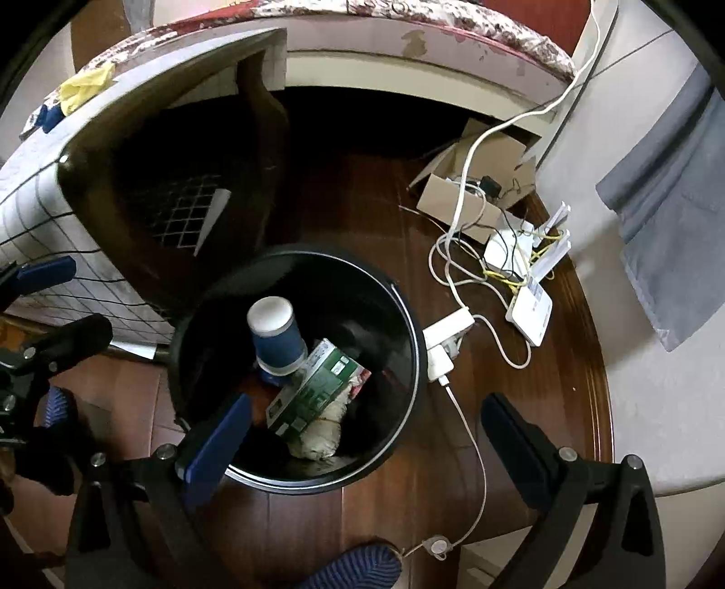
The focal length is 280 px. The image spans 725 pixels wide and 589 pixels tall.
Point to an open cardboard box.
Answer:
(453, 195)

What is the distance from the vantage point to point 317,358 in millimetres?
331

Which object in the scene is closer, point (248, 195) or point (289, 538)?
point (289, 538)

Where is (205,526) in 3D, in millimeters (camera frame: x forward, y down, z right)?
(311, 366, -274)

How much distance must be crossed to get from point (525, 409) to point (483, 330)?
19.2 cm

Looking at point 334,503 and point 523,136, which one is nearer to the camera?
point 334,503

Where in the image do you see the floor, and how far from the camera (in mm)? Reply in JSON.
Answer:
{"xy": [376, 204], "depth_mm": 681}

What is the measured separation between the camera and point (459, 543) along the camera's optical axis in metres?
0.35

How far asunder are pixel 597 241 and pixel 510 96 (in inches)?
16.89

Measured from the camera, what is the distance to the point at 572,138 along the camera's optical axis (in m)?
0.50

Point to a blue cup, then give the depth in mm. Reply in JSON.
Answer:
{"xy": [275, 335], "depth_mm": 303}

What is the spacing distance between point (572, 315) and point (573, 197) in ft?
1.07

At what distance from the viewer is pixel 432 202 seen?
631 mm

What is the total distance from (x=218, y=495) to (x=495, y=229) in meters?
0.80

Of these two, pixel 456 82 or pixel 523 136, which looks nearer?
pixel 456 82

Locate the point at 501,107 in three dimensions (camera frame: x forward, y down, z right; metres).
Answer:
(0.518, -0.539, 0.359)

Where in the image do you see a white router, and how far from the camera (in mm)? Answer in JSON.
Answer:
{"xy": [530, 313], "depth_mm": 535}

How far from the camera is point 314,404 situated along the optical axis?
313mm

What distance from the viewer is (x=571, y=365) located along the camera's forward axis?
1.743 ft

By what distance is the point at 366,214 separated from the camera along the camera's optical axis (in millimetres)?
661

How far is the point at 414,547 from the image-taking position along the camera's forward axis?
0.35m

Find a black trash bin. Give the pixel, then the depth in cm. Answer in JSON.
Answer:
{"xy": [408, 318], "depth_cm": 25.9}

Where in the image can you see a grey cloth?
(670, 217)
